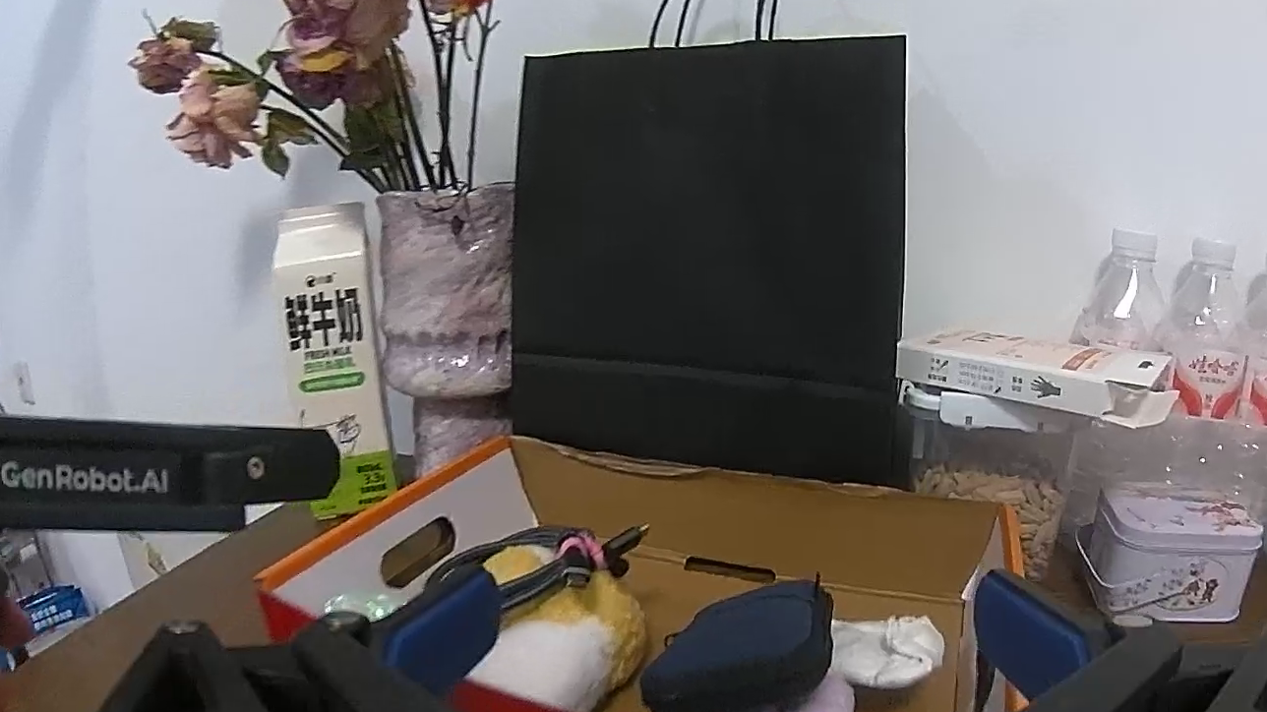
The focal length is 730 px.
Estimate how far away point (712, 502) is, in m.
0.444
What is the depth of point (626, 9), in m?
0.503
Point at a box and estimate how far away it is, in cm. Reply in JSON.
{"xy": [1117, 386], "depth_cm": 35.2}
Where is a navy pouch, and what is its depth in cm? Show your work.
Position in the image: (751, 653)
Endpoints: (642, 674), (830, 635)
Size in the image = sqrt((830 - 642)**2 + (674 - 635)**2) = 192 px
Real size ~ 7.1 cm
Distance from the camera = focal length * real size / size in the image = 730 * 7.1 / 192 = 27.0 cm
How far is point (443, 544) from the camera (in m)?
0.406
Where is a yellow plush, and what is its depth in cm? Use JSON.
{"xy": [566, 648], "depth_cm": 29.6}
